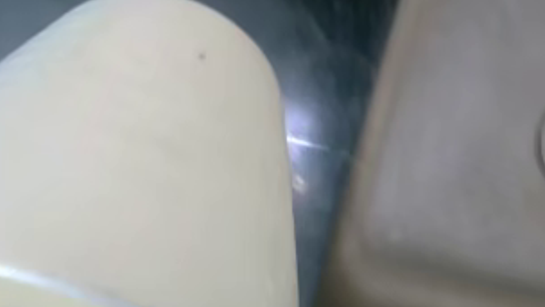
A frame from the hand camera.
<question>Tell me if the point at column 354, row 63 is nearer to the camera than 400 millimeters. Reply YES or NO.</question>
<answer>YES</answer>
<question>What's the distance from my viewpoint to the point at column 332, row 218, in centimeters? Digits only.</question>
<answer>27.3</answer>
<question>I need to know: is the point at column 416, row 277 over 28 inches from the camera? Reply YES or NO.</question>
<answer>NO</answer>
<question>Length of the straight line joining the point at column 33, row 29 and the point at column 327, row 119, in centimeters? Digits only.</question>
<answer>13.1</answer>
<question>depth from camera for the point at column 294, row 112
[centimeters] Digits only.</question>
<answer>25.5</answer>
